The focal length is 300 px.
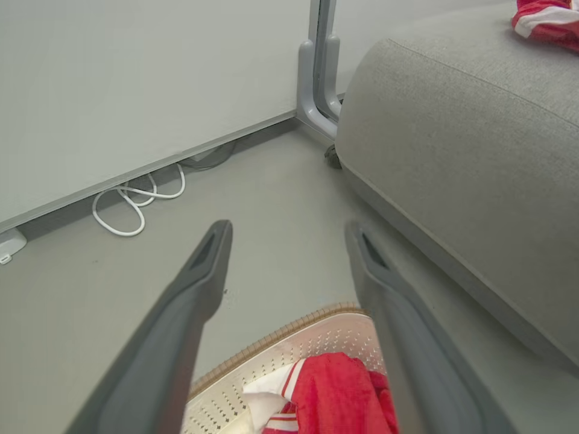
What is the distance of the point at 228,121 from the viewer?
0.67 m

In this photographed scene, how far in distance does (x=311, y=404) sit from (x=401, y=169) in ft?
1.11

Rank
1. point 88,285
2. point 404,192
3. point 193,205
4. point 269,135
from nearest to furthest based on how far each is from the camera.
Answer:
point 404,192, point 88,285, point 193,205, point 269,135

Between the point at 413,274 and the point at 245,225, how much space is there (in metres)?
0.34

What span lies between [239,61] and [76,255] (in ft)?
1.62

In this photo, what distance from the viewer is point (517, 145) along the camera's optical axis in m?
0.30

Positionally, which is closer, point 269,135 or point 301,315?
point 301,315

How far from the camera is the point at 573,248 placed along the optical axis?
28.6cm

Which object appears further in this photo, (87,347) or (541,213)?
(87,347)

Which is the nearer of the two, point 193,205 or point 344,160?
point 344,160

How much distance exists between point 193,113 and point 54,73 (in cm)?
23.3

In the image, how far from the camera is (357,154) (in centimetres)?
51.9

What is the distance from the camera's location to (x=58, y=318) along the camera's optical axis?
489 millimetres

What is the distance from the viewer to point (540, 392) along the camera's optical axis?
410 mm

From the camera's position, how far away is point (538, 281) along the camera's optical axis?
0.33 meters

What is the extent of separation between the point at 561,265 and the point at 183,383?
39.3cm

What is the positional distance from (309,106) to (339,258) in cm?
41.9

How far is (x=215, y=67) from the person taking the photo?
565mm

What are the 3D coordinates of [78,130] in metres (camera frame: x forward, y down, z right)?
(0.496, -0.147, -0.357)

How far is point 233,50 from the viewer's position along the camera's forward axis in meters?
0.56

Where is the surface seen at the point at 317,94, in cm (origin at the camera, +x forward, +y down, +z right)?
(77.4, -32.6, 7.5)

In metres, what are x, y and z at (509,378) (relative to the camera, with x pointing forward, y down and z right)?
(0.423, 0.241, 0.326)

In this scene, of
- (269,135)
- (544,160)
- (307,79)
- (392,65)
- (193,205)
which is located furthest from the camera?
(269,135)
